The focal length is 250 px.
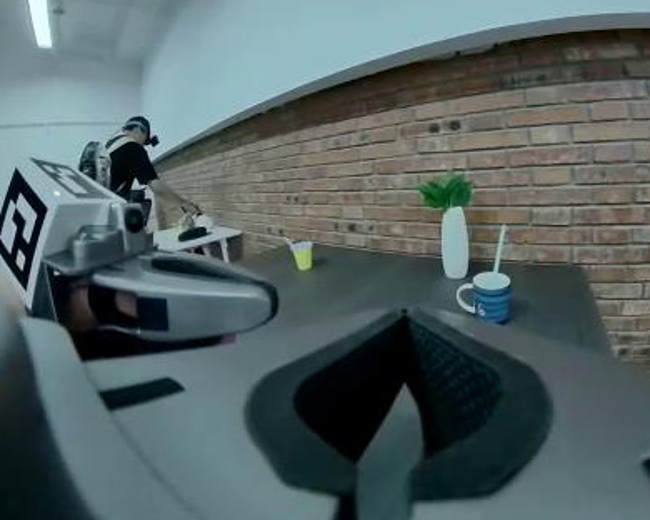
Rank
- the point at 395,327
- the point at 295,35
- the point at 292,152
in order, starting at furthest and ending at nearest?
the point at 292,152, the point at 295,35, the point at 395,327

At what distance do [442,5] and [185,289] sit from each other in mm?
809

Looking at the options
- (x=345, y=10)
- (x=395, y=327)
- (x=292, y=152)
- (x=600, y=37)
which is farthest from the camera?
(x=292, y=152)

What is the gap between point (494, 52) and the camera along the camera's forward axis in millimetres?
440

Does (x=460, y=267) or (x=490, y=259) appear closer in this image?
(x=460, y=267)

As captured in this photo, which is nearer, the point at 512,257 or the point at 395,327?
the point at 395,327

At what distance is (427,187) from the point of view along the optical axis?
2.037 ft

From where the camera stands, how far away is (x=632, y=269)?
386 millimetres

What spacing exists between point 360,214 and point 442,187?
0.431 metres

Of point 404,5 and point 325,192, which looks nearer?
point 404,5

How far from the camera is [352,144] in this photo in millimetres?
915

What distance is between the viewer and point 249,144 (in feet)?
4.731

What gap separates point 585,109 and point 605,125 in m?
0.074

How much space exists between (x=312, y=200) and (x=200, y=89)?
125.0 cm

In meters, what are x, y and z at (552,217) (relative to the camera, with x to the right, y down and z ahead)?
(0.628, -0.083, 0.512)

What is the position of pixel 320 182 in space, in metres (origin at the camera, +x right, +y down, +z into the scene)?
(-0.028, -0.339, 1.102)

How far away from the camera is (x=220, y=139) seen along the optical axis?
1.696 m

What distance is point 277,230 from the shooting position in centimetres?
145.4

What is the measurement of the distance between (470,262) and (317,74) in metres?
0.862

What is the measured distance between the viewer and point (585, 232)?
18.01 inches

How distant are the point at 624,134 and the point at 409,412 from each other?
0.816 meters

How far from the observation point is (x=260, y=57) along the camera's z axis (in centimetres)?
96.7

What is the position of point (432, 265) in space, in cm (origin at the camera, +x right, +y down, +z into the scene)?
(33.8, 3.0, 76.7)
